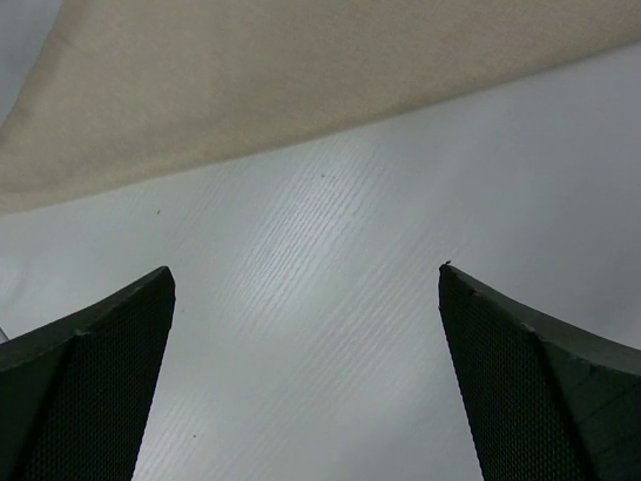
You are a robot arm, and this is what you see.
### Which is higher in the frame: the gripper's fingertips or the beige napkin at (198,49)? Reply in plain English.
The beige napkin at (198,49) is higher in the frame.

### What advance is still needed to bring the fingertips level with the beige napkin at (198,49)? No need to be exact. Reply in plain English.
The fingertips would draw level with the beige napkin after a forward move of 26 cm.

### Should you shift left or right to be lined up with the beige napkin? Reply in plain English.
With the gripper as reference, the beige napkin sits to the left.

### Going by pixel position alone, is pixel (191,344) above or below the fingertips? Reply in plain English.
In the image, pixel (191,344) is below the fingertips.

